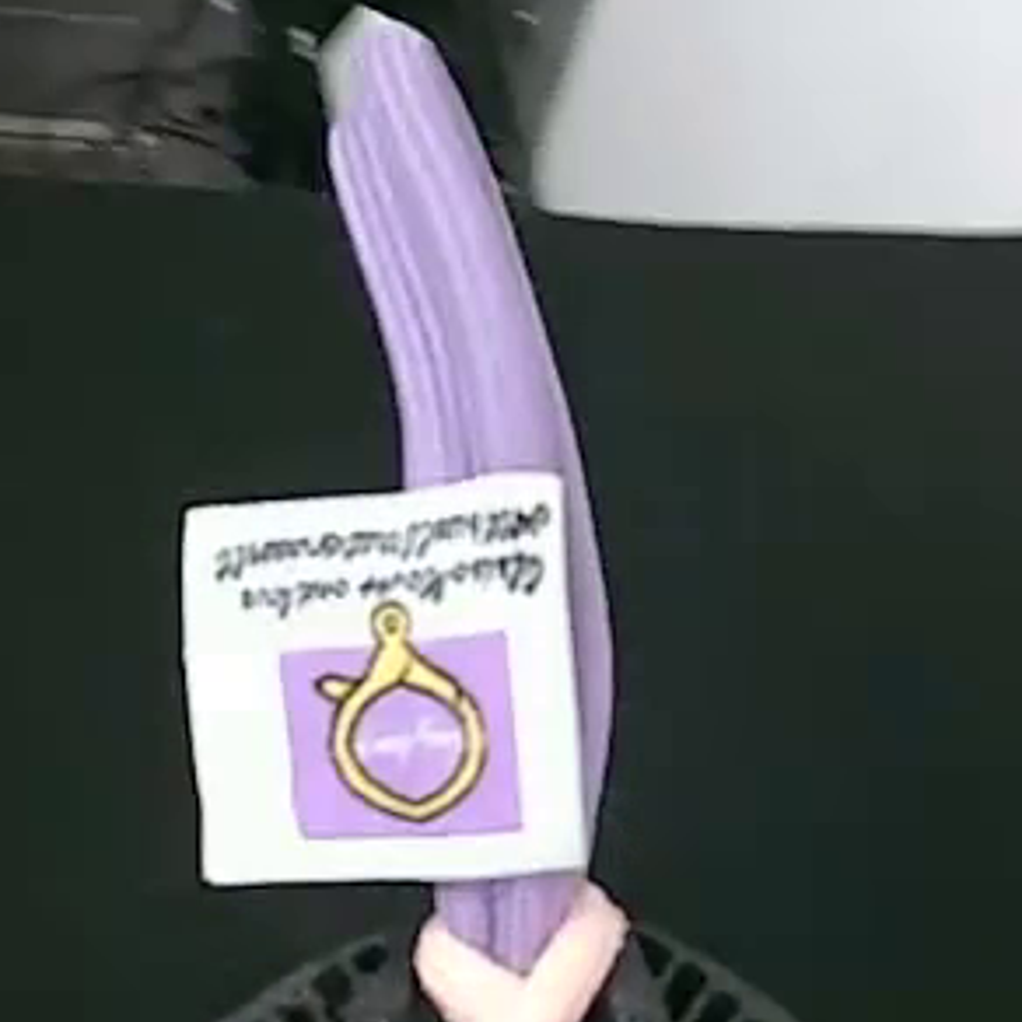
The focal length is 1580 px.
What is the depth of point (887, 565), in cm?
49.0
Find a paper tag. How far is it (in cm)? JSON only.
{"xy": [376, 638], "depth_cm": 12.2}
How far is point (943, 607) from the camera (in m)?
0.49
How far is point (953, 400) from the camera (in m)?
0.53
